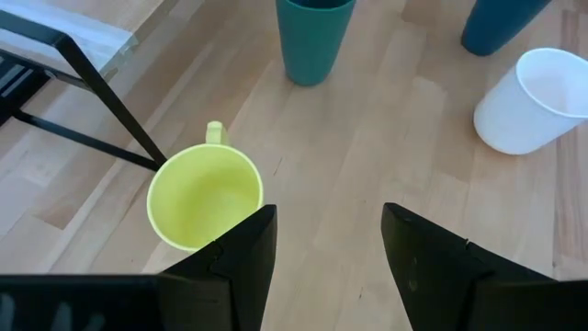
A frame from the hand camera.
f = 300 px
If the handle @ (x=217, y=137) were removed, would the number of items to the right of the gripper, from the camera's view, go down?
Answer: No
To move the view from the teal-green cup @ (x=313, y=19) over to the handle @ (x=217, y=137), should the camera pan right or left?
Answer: Left
